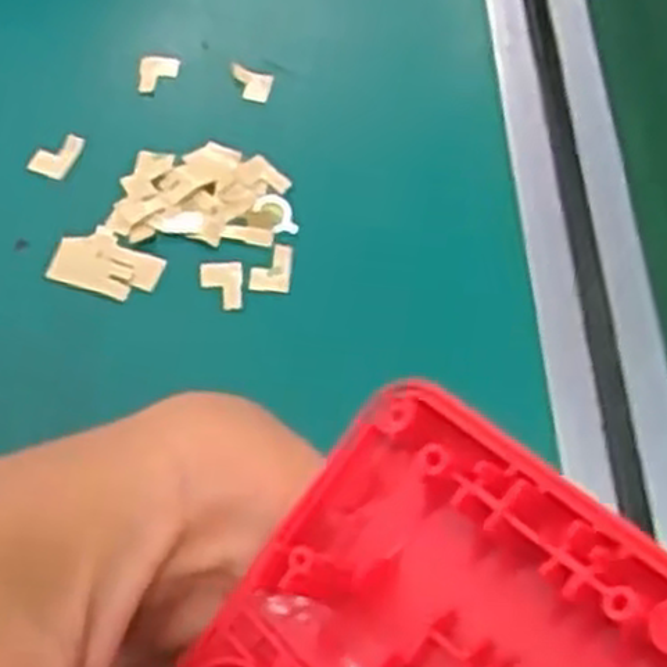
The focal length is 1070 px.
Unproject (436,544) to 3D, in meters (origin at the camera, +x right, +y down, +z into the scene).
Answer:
(0.014, 0.030, 0.148)

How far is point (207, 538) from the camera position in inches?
6.13

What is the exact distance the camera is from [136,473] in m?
0.16

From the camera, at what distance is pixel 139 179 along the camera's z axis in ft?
1.21

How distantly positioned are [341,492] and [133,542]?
1.19 inches

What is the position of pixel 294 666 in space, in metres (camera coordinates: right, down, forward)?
(-0.005, 0.046, 0.146)

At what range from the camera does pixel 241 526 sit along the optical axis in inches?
6.11

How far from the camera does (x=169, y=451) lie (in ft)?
0.53

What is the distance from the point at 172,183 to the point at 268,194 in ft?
0.11

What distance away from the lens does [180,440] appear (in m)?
0.16

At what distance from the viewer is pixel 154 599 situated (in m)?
0.16

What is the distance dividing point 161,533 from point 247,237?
8.49 inches

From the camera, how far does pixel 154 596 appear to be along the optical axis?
163 millimetres

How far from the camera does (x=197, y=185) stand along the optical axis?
0.37 meters

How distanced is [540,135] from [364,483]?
0.67 m

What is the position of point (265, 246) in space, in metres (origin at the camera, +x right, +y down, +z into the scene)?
(-0.022, -0.029, 0.358)
